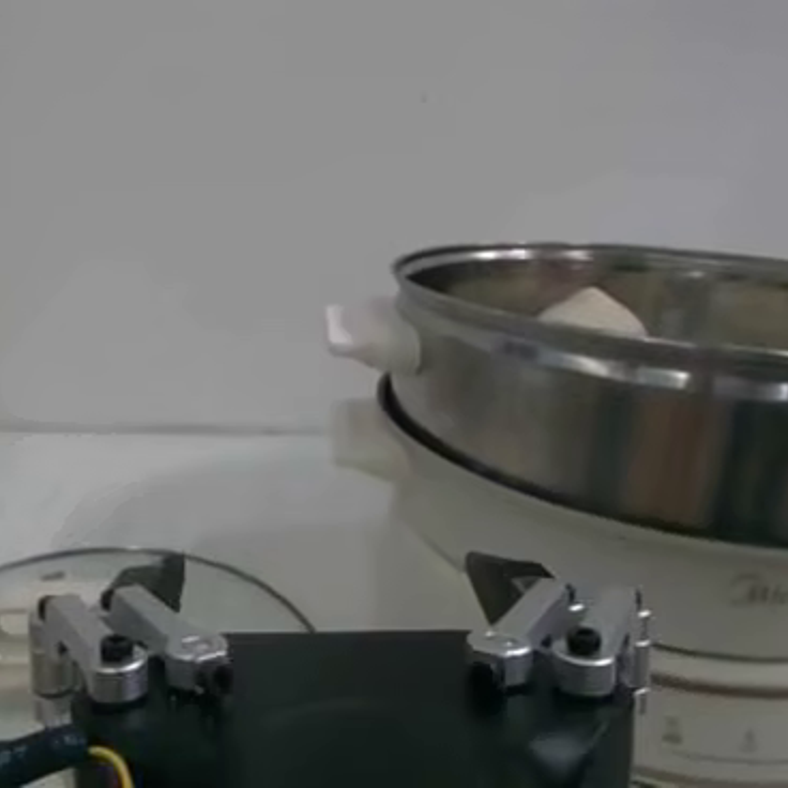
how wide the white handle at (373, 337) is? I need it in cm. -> 4.4 centimetres
